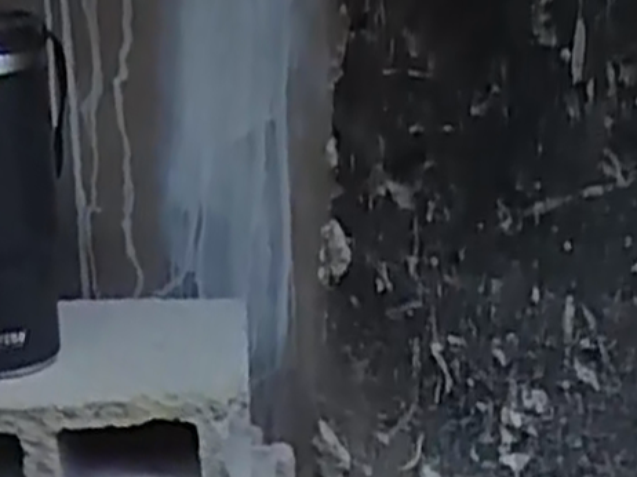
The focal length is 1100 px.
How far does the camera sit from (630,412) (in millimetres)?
737

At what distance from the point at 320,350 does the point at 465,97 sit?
0.903 ft

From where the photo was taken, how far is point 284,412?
1066 millimetres

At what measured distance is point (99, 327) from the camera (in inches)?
34.55

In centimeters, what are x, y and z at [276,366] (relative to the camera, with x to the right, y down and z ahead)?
(-4.2, 12.6, 108.2)

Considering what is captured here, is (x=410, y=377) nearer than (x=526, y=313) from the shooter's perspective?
No

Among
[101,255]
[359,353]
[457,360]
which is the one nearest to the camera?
[457,360]

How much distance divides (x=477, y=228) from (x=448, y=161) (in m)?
0.07

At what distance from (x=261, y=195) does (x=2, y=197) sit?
35.0 centimetres

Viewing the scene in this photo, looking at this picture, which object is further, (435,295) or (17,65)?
(435,295)

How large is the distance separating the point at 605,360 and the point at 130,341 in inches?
14.50

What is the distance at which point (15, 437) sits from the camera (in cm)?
72.9

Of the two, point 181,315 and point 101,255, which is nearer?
point 181,315

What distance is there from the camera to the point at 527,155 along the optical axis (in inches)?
30.64

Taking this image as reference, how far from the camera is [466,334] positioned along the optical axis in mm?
828

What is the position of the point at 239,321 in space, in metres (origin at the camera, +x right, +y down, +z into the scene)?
(-0.063, 0.066, 0.867)

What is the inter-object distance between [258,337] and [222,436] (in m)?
0.37

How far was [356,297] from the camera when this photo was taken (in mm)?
921

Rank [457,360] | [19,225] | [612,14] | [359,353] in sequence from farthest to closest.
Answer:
[359,353] > [457,360] > [19,225] > [612,14]

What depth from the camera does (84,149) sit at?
1209 millimetres

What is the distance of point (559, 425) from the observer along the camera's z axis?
30.73 inches

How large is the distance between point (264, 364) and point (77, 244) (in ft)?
0.95

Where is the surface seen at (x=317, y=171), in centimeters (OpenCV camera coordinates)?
(-0.1, -5.9, 97.7)
